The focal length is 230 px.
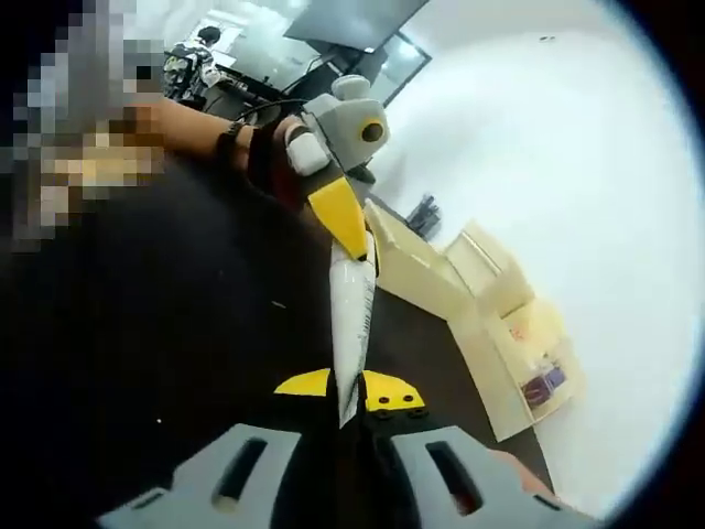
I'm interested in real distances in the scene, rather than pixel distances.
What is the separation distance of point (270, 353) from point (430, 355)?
185 millimetres

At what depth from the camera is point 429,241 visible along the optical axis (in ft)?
2.69

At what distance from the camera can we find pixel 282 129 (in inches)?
6.98

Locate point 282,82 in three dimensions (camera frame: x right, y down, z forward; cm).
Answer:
(-70.0, -190.1, 181.8)

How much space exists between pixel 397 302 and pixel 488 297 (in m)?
0.17

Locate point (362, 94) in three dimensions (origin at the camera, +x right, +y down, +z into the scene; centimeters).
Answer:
(1.2, -15.7, 17.5)

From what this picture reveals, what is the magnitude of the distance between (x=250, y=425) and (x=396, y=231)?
1.153 ft

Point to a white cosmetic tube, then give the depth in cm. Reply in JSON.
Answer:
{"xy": [353, 309], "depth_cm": 12.2}

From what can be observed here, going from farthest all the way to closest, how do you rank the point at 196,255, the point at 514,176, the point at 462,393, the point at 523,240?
the point at 514,176 → the point at 523,240 → the point at 462,393 → the point at 196,255

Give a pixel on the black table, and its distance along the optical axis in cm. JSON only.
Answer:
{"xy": [165, 331], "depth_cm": 8.5}

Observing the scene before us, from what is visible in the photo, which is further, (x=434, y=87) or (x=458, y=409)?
(x=434, y=87)

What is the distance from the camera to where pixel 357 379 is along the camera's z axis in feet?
0.34

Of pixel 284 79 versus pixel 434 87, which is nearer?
pixel 434 87

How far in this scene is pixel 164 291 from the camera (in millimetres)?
98

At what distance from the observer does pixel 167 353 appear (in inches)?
3.08

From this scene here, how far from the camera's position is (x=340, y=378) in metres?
0.10

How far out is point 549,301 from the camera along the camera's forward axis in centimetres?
37.3

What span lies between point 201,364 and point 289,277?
105 mm

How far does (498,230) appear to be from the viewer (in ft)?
1.89
